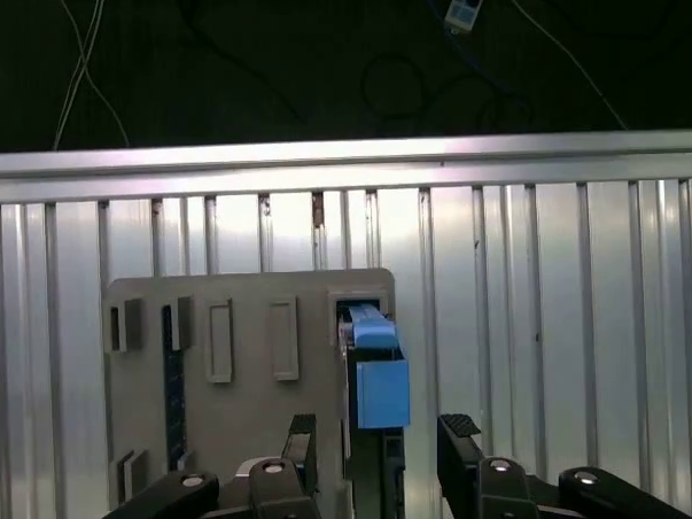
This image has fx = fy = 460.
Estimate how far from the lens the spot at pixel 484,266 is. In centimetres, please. Maybe 34.3 centimetres.
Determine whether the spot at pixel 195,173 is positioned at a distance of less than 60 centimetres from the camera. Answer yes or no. yes
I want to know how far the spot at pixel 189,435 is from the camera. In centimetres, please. The camera is 32.8 centimetres from the spot at pixel 189,435.
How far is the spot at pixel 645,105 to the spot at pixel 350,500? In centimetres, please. ~136.6 centimetres
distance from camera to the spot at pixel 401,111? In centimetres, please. Somewhere near 117.5 centimetres.
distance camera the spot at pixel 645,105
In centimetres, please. I'd estimate 118.1 centimetres.
